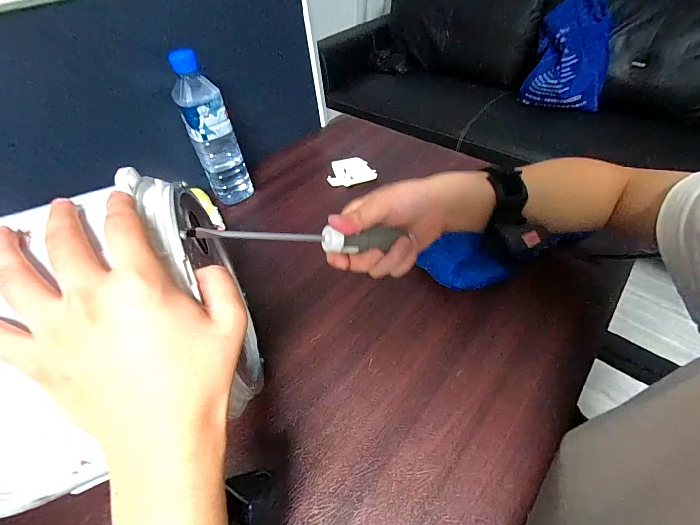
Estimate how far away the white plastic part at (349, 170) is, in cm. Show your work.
Opposite edges: (326, 179), (375, 170)
True size across the line of sight: about 8.8 cm
Size in pixels = sqrt((375 - 326)^2 + (179 - 170)^2) = 50 px
Focal length: about 320 px
Depth = focal length * true size / size in pixels = 320 * 8.8 / 50 = 56.3 cm
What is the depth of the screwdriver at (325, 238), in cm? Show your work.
Opposite edges: (183, 235), (403, 235)
True size across the line of sight: about 16.8 cm
Size in pixels = 403 - 183 = 220 px
Depth = focal length * true size / size in pixels = 320 * 16.8 / 220 = 24.4 cm
